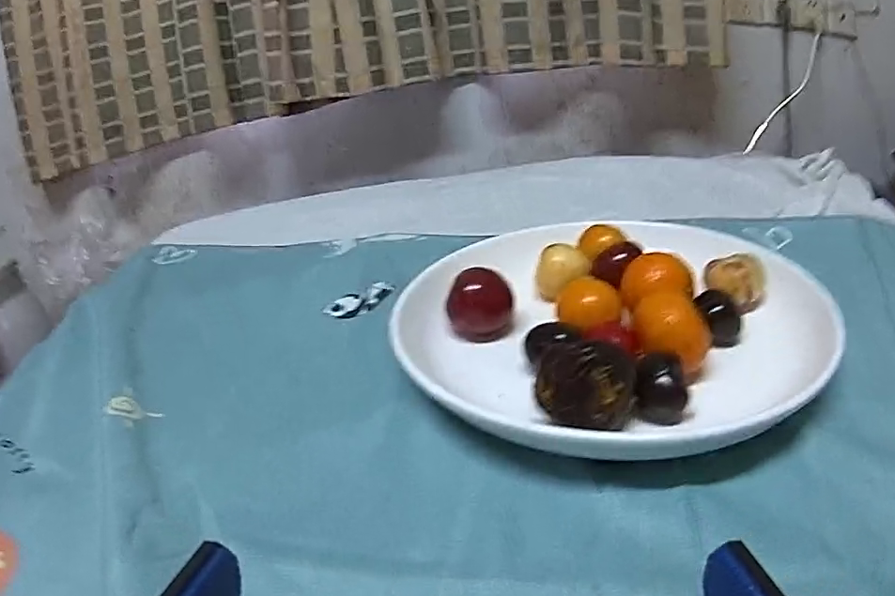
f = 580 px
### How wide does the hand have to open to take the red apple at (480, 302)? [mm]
40

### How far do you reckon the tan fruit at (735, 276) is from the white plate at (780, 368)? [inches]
2.9

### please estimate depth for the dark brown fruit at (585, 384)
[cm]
23.8

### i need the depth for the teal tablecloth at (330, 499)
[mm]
254

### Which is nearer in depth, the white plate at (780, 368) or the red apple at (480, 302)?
white plate

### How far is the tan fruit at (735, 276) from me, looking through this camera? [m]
0.325

